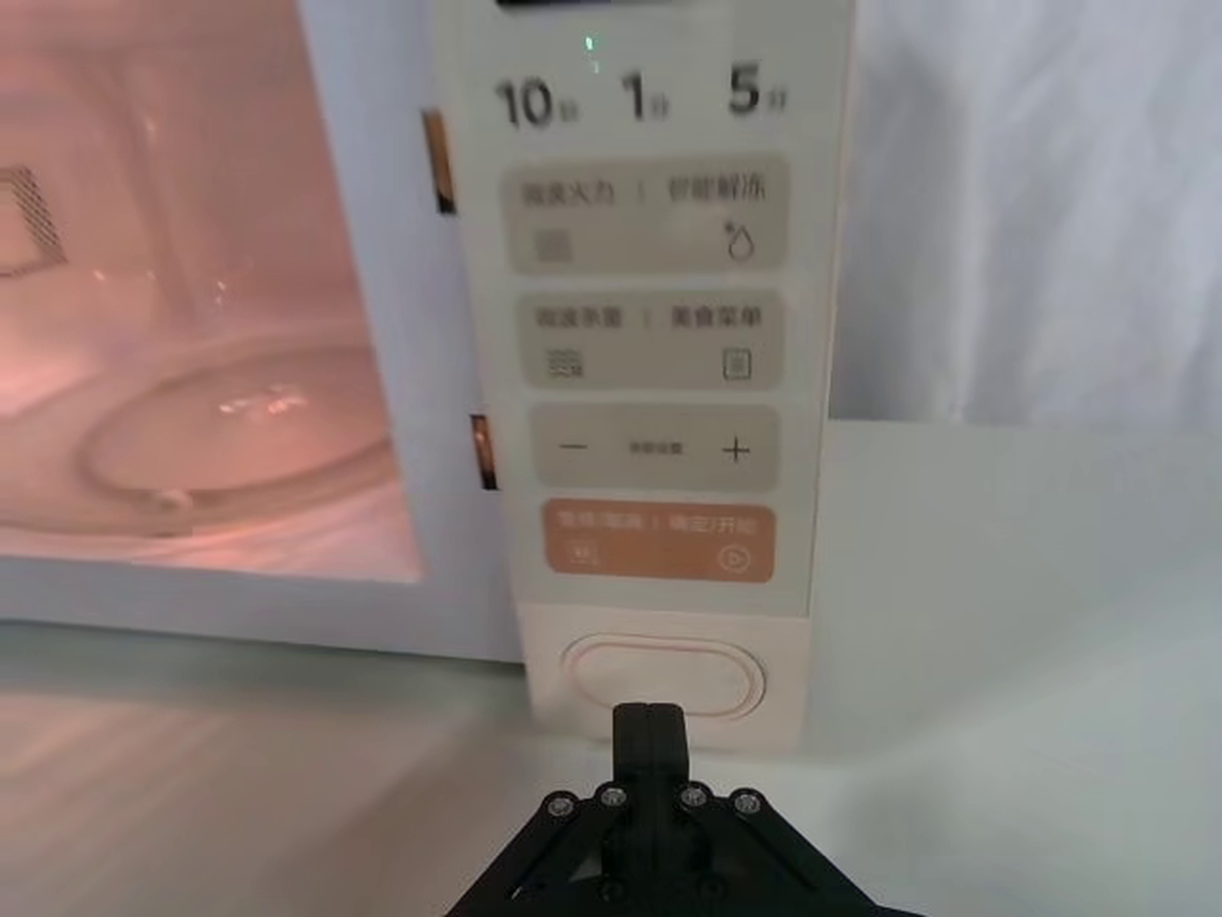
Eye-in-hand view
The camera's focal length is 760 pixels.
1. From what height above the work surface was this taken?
about 201 millimetres
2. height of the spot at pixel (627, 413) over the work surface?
about 124 millimetres
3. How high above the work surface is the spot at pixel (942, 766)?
about 0 millimetres
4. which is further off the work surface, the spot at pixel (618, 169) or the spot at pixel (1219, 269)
the spot at pixel (618, 169)
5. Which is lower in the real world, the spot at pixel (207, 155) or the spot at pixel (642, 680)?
the spot at pixel (642, 680)
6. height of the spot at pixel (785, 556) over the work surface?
about 86 millimetres
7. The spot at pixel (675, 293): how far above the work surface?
about 152 millimetres
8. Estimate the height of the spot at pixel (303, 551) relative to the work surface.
about 44 millimetres
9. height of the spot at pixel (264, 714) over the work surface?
about 0 millimetres
